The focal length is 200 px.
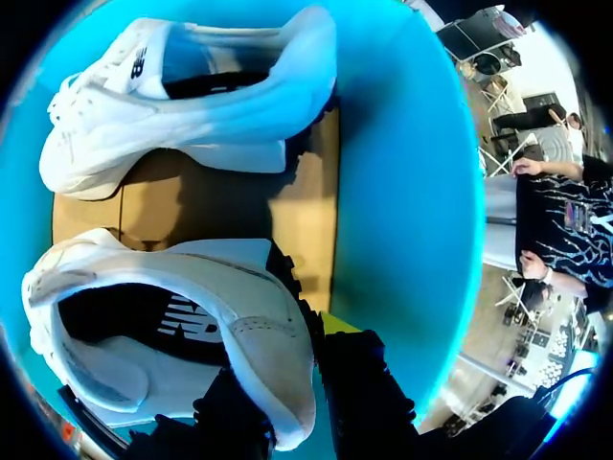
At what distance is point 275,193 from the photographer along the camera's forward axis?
0.170 m

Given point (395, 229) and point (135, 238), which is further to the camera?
point (135, 238)

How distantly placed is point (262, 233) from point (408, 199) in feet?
0.384

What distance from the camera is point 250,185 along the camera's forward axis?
164mm

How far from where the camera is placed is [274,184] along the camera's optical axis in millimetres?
170

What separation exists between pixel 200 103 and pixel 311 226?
0.442 feet

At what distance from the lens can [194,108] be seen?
6.9 cm

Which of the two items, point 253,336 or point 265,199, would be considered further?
point 265,199

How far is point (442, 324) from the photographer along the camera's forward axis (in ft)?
0.230

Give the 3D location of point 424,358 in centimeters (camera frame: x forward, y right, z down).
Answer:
(7.5, 6.1, 6.3)

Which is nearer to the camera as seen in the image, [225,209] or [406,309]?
[406,309]

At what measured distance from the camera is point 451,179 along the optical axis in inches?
2.78

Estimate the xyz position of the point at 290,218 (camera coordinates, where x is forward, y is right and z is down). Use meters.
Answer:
(0.175, -0.012, -0.014)

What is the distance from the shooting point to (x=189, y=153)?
129 mm

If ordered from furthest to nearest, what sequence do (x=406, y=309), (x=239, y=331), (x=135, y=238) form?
(x=135, y=238)
(x=406, y=309)
(x=239, y=331)

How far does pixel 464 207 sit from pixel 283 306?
9.1cm

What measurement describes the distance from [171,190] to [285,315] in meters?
0.143

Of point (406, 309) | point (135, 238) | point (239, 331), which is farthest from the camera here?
point (135, 238)

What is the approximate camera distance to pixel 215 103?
0.071 m

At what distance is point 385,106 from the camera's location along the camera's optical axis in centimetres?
11.2

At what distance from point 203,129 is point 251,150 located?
48 millimetres

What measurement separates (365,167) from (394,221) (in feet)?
0.174

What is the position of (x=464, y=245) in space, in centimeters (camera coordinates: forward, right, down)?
(6.5, 6.6, 0.5)
